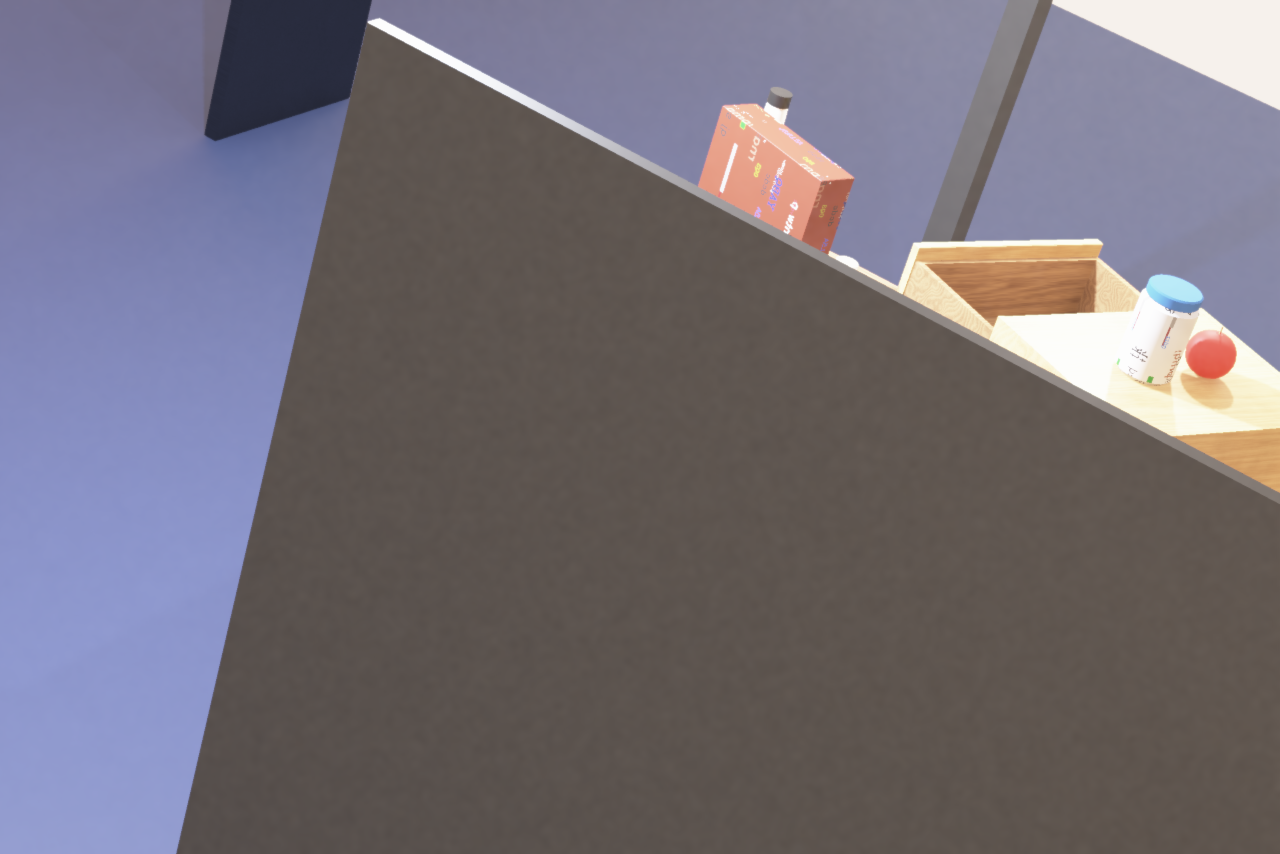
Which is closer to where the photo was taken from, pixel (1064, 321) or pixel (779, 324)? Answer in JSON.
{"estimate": "pixel (779, 324)"}
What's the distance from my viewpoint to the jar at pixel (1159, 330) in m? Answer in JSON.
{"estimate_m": 3.02}
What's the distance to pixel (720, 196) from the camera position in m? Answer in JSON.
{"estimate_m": 3.34}
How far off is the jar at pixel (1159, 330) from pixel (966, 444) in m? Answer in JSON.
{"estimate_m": 0.68}
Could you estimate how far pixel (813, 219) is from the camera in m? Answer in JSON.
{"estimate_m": 3.23}
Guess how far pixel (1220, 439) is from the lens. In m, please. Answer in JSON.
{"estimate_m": 3.01}
